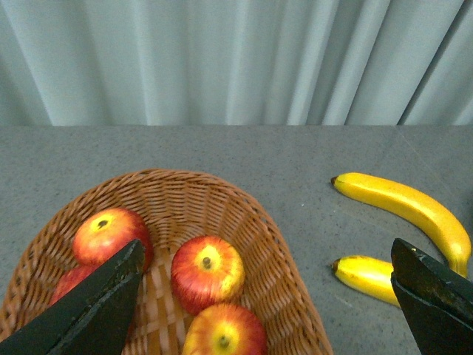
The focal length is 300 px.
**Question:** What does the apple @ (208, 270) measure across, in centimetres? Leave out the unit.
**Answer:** 6.4

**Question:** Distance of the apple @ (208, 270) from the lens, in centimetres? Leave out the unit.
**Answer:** 25.4

